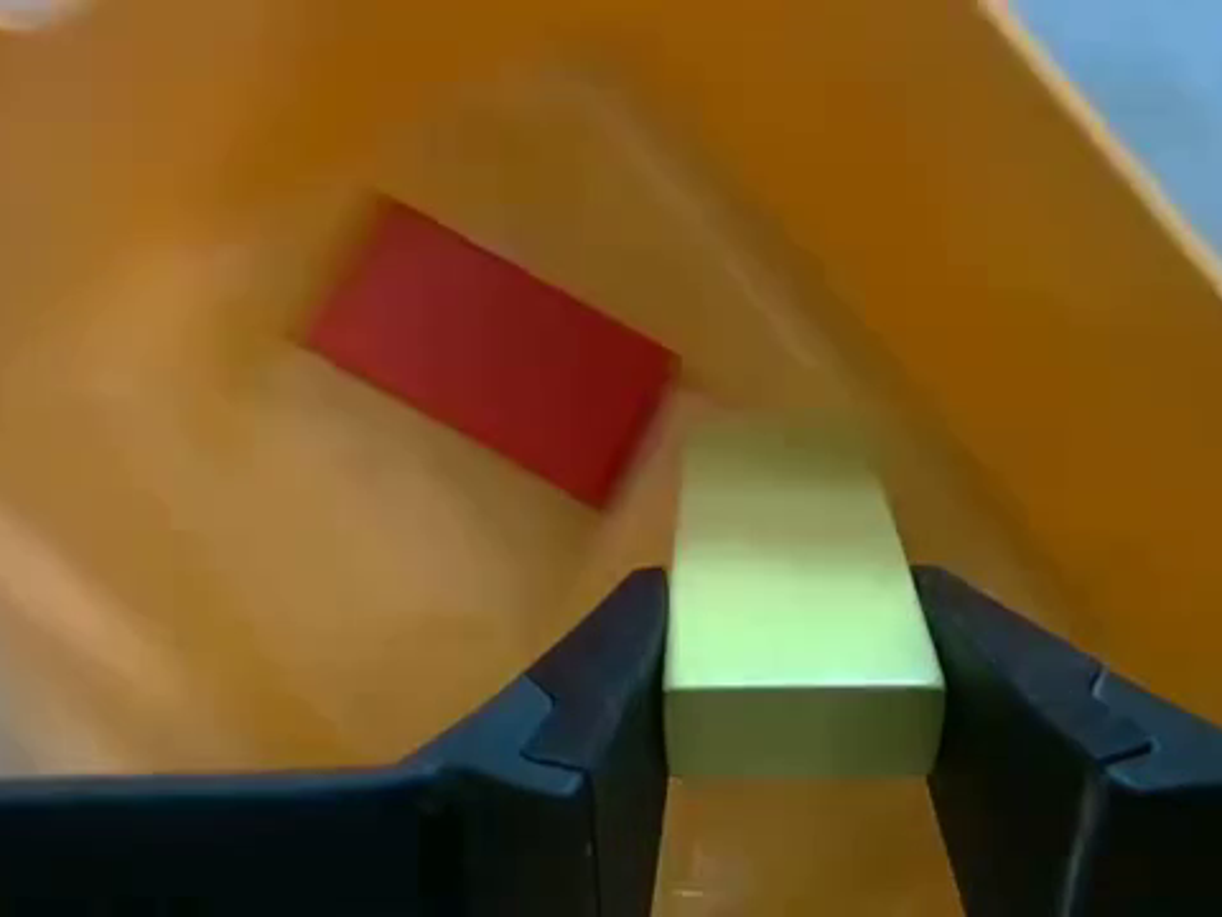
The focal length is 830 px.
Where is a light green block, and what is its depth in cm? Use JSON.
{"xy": [800, 599], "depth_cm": 9.2}
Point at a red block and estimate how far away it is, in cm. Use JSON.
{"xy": [492, 383], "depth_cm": 14.3}
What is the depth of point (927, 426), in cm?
15.6
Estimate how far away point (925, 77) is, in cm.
10.7
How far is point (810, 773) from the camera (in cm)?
8.2
